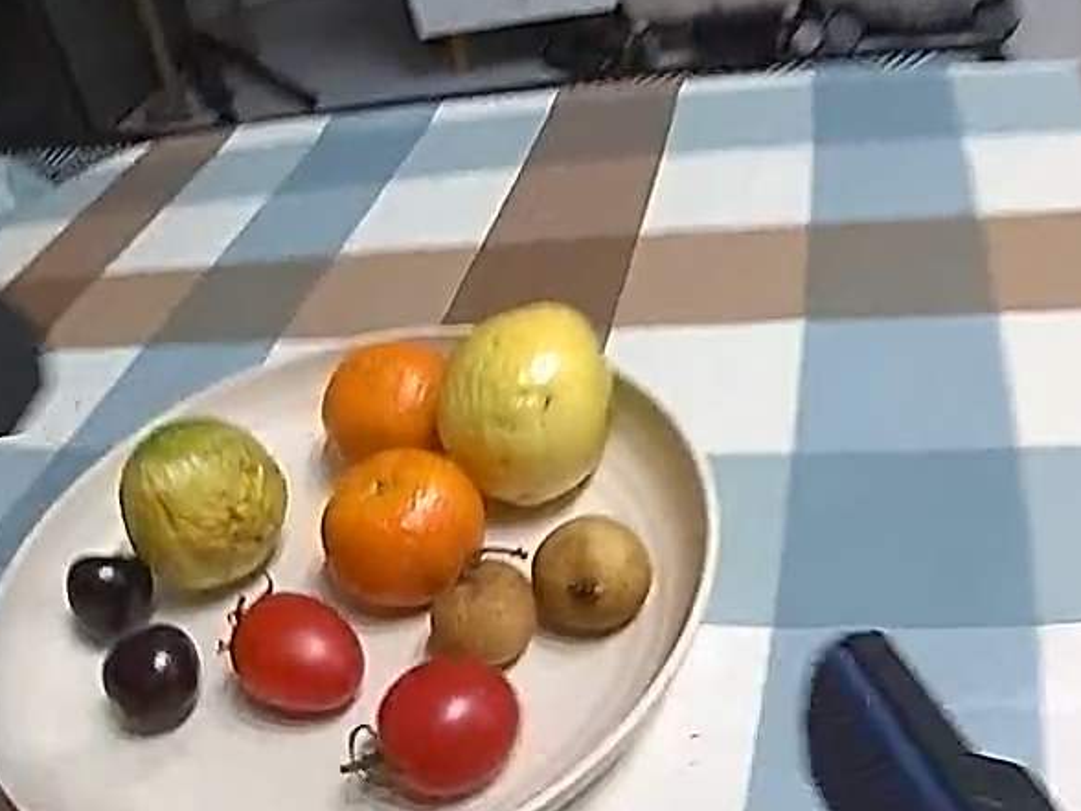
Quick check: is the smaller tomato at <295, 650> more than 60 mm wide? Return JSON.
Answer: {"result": false}
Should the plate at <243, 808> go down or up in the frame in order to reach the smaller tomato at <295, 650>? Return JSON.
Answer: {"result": "up"}
